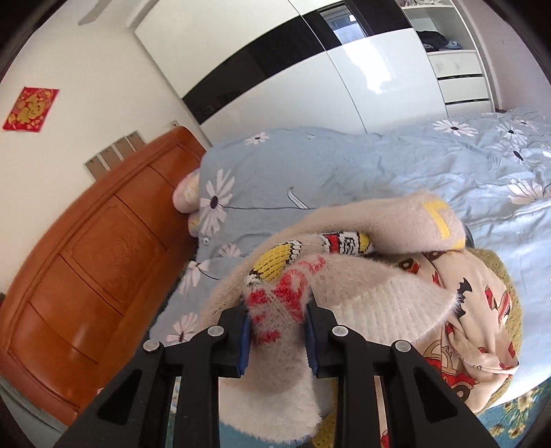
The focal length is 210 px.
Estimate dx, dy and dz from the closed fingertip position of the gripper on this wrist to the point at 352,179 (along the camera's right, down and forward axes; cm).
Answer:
(26.0, -23.1, 53.1)

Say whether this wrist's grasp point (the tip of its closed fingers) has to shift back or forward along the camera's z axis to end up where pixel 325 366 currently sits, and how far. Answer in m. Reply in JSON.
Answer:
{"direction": "back", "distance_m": 0.067}

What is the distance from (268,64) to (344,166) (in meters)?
0.926

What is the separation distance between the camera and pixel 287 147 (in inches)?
29.02

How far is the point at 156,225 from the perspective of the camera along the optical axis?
88.9 cm

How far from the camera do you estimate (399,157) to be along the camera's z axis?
63.7 cm

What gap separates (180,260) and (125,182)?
47.6 cm

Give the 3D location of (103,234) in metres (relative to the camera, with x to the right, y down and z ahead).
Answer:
(-0.725, -0.010, 0.676)

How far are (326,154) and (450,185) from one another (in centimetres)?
45.8

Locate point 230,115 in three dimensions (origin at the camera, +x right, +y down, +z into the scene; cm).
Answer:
(-31.9, -88.9, 133.6)

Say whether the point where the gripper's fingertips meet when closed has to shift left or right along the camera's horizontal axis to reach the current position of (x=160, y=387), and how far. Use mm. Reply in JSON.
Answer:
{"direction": "left", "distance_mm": 39}

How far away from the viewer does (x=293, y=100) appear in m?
1.146

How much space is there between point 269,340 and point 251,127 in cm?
154.1

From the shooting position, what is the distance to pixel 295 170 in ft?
2.276

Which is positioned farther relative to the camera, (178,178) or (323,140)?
(178,178)

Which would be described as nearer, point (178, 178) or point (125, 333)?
point (125, 333)

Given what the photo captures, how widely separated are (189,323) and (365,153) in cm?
85.7

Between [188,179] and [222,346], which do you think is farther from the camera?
[188,179]

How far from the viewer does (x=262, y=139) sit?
773 mm

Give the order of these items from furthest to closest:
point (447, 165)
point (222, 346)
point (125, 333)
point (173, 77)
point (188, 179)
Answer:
point (173, 77)
point (188, 179)
point (125, 333)
point (447, 165)
point (222, 346)

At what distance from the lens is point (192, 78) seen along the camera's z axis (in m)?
1.142

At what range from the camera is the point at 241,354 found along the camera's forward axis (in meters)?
0.070

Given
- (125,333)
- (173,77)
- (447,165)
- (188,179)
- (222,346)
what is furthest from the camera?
(173,77)

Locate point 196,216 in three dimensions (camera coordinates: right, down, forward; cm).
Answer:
(-39.6, -10.7, 102.3)

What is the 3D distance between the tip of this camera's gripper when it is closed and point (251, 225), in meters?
0.554

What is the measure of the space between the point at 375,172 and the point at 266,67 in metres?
1.004

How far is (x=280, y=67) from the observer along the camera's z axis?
997 millimetres
